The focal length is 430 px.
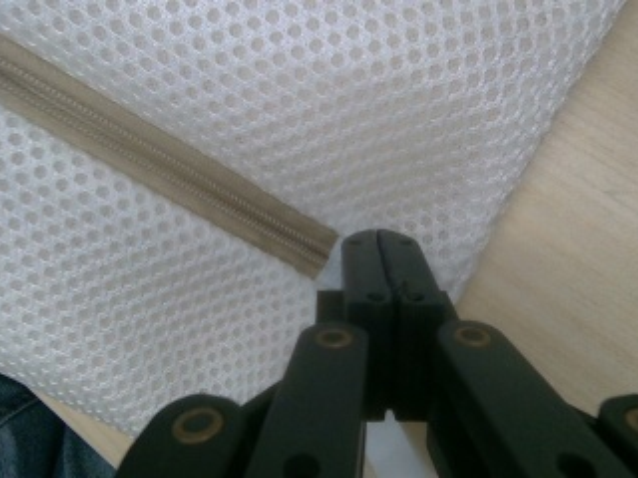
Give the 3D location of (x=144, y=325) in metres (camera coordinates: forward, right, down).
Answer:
(0.120, -0.048, 0.024)

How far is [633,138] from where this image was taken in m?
0.096

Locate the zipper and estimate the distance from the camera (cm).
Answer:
(124, 144), 11.3 cm

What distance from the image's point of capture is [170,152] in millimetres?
112

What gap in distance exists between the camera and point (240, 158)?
0.364ft

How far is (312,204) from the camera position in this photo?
0.112m

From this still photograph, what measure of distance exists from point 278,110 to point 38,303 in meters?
0.082

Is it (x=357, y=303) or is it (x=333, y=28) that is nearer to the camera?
(x=357, y=303)

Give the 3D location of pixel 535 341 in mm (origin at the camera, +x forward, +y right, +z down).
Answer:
(102, 52, 25)

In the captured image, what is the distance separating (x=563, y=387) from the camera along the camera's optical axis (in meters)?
0.101

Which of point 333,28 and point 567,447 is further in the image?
point 333,28

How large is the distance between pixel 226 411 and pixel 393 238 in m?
0.050

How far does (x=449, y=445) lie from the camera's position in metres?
0.062

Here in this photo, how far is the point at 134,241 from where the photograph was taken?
115mm

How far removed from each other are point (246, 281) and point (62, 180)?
0.054 metres

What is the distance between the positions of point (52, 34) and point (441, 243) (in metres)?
0.107

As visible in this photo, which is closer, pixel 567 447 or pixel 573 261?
pixel 567 447

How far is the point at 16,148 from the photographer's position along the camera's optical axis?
11.3cm
